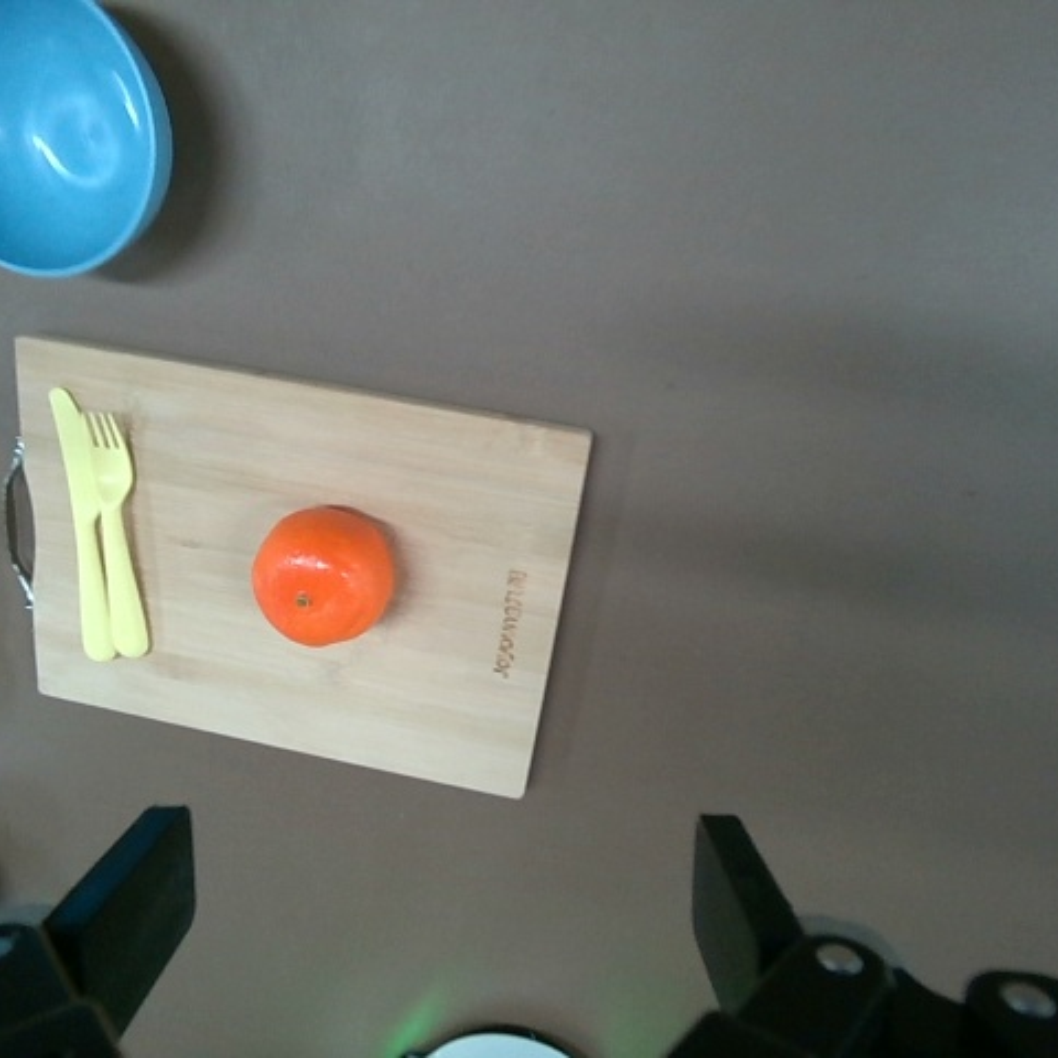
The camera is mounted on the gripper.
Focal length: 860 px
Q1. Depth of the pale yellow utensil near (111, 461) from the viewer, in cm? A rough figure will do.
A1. About 49 cm.

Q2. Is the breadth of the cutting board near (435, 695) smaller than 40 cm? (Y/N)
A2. Y.

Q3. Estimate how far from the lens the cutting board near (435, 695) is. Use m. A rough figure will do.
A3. About 0.52 m from the camera.

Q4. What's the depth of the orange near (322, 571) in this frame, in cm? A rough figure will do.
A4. Its depth is about 44 cm.

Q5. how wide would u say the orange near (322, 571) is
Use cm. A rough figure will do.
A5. About 7 cm across.

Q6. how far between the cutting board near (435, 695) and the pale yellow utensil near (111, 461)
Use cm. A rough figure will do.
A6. It's about 23 cm.

